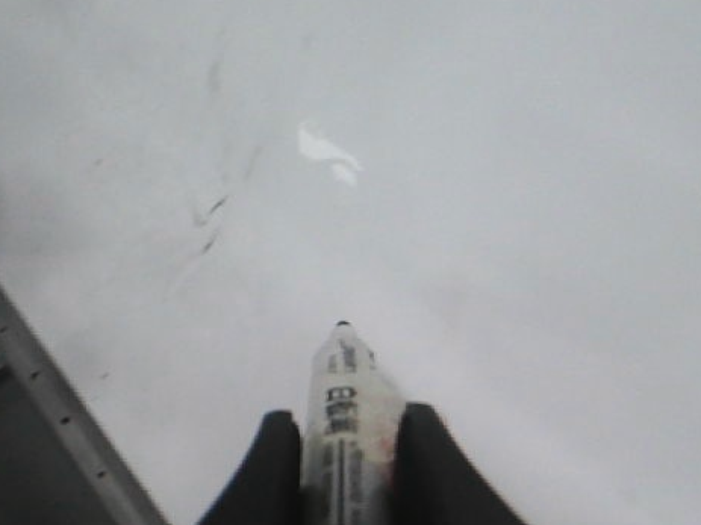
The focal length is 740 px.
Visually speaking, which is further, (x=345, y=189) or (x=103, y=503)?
(x=103, y=503)

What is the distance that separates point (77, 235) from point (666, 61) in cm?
25.1

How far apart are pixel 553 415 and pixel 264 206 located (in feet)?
0.42

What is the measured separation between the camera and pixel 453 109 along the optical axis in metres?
0.24

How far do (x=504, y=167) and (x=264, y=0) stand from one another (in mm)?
121

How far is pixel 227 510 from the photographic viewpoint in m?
0.08

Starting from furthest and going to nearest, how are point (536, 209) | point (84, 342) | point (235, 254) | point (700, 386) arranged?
point (84, 342) > point (235, 254) > point (536, 209) > point (700, 386)

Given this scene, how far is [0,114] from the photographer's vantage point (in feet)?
1.23

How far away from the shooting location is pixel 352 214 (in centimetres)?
25.6

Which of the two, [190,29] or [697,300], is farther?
[190,29]

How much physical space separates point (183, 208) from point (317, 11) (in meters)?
0.09

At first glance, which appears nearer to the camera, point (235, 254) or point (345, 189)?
point (345, 189)

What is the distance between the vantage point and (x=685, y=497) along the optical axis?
0.20 metres

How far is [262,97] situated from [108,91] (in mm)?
90

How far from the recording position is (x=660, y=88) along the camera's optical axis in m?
0.20

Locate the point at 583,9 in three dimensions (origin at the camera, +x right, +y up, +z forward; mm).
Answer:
(68, 74, 217)

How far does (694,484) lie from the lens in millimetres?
195

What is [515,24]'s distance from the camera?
22.9cm

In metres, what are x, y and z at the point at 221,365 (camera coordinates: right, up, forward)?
(-0.049, -0.039, 0.282)

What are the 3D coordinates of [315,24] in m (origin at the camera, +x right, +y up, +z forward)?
(-0.013, 0.087, 0.271)

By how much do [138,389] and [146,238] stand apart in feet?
0.21

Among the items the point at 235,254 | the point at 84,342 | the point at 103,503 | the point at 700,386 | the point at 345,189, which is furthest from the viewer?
the point at 84,342

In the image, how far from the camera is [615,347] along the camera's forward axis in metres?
0.21
